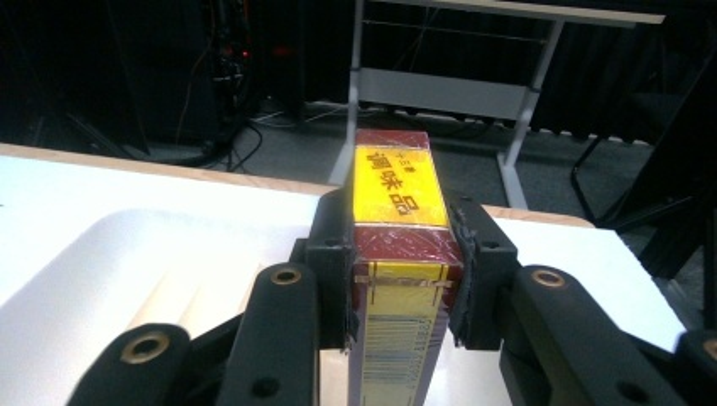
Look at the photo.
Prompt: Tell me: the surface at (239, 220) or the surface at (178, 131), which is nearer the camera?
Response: surface at (239, 220)

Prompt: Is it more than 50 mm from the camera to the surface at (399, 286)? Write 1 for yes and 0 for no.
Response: 1

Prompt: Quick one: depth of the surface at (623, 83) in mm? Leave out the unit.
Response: 1907

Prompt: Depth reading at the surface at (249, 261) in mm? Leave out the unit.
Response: 239

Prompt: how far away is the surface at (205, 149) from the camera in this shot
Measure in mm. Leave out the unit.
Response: 1654

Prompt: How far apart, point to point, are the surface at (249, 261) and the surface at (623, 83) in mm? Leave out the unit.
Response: 2312

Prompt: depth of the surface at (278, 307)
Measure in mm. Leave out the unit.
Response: 60

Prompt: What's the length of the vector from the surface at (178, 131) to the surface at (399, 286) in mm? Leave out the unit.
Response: 1644

